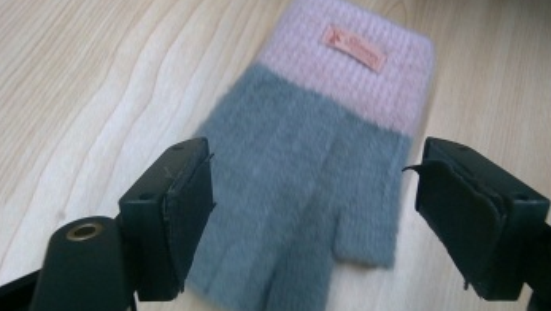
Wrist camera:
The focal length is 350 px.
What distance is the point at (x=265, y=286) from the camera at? 151 millimetres.
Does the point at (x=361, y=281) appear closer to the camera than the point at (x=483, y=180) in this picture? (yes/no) No.
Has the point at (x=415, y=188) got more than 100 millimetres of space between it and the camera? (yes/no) Yes.
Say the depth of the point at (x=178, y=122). 184 millimetres.
